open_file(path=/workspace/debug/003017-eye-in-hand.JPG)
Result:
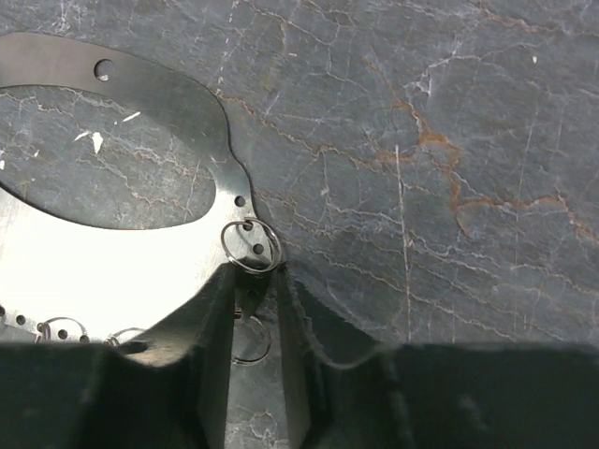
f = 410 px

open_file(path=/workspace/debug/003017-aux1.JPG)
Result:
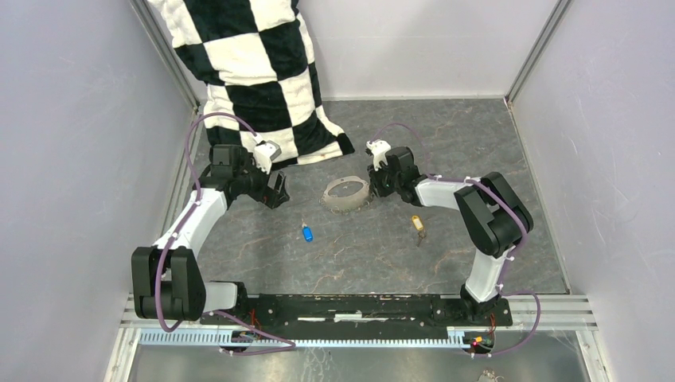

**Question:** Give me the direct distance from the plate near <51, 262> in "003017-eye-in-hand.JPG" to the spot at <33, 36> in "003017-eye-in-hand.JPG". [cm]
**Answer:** Approximately 9.2 centimetres

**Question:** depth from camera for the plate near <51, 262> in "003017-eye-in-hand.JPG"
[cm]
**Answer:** Approximately 15.5 centimetres

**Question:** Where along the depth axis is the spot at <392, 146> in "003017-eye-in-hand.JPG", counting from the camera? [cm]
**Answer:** Approximately 15.4 centimetres

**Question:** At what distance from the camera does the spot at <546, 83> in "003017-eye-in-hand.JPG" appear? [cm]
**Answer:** Approximately 15.4 centimetres

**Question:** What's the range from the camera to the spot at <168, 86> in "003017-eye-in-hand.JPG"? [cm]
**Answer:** Approximately 15.3 centimetres

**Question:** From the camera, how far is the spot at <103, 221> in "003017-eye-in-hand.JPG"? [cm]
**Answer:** Approximately 15.5 centimetres

